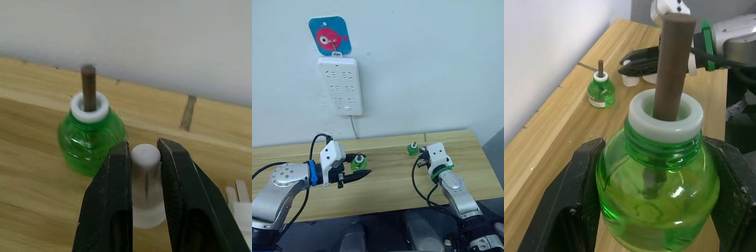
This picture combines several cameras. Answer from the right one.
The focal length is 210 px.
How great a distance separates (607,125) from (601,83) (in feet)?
0.21

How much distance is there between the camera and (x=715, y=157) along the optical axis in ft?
0.24

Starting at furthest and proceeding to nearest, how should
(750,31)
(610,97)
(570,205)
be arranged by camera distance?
(610,97)
(750,31)
(570,205)

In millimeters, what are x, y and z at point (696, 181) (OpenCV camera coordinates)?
(21, 18, 66)

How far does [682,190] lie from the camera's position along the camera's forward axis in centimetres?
6.4

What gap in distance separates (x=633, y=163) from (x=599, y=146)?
22mm

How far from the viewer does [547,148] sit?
0.29m

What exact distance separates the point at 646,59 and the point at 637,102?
27.2 cm

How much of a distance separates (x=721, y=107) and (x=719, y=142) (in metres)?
0.30

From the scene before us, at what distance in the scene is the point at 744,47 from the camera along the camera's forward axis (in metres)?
0.24

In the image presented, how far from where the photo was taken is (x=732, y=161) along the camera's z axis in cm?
7.0

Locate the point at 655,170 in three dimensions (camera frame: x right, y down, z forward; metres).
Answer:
(0.007, 0.013, 0.063)

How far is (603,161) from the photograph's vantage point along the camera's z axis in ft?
0.24

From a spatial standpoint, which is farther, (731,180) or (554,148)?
(554,148)

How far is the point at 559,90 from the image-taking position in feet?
1.16

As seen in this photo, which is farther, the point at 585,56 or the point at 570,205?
the point at 585,56

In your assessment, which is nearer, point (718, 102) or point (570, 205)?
point (570, 205)

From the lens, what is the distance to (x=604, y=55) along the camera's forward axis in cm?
41.3

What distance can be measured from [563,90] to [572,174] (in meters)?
0.31

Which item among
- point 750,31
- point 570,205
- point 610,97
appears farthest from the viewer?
point 610,97

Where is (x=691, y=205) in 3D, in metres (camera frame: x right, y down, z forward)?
(0.019, 0.025, 0.065)

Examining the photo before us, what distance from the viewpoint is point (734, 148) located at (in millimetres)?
77
